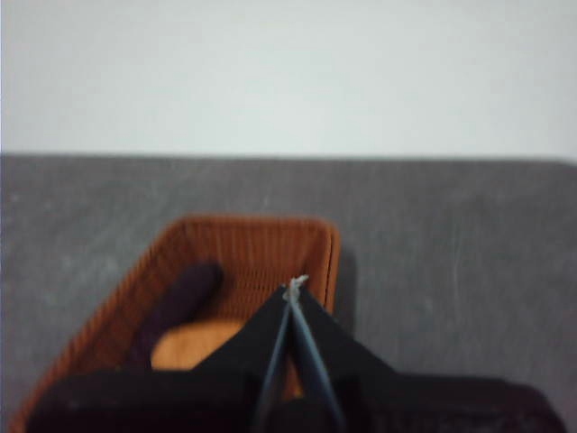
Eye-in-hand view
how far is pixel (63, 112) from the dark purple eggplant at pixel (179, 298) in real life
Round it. Around 60cm, point to point.
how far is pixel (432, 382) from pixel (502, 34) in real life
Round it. Around 74cm, point to point.
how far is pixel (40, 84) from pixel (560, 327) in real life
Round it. Around 89cm, point to point.
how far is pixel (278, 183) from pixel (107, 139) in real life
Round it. Around 37cm, point to point.
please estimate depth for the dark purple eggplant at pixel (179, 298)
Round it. Somewhere near 37cm.
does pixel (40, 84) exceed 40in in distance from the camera no
